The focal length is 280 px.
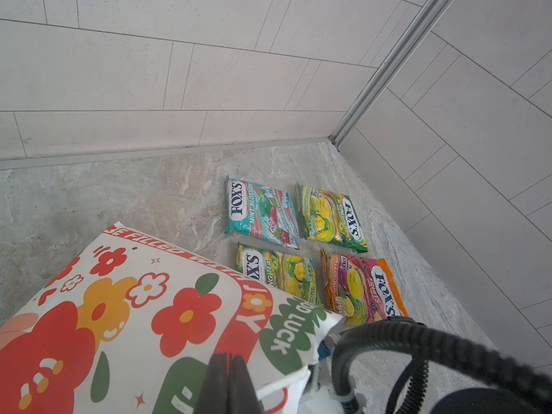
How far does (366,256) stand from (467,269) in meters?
0.26

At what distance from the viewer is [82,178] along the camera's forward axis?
0.41 m

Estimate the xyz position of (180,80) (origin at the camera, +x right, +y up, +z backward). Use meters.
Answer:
(-0.172, 0.211, -0.469)

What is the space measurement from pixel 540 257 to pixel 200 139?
2.340 feet

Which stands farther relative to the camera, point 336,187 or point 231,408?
point 336,187

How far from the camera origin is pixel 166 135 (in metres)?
0.54

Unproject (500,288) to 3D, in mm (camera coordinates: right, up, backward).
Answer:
(467, -164, -691)

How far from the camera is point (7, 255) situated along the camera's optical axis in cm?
30.0

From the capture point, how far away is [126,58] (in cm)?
38.8

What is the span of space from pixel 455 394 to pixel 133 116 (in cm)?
52.4

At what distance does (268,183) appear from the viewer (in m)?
0.62

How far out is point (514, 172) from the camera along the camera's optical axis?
0.65 m

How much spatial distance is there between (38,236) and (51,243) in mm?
19

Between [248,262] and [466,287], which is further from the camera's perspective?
[466,287]

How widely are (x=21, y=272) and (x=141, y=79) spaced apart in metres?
0.32

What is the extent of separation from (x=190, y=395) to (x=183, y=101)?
488mm

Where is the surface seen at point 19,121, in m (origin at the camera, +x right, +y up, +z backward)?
(-0.394, 0.124, -0.356)

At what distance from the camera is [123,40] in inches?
14.45

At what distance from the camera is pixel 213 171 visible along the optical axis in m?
0.56

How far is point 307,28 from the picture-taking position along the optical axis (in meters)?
0.55

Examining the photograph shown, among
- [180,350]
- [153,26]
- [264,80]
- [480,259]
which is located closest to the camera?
[180,350]

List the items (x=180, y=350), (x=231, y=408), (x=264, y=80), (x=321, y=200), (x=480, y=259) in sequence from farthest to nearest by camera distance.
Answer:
(x=480, y=259) > (x=321, y=200) > (x=264, y=80) > (x=180, y=350) > (x=231, y=408)

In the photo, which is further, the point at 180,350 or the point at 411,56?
the point at 411,56
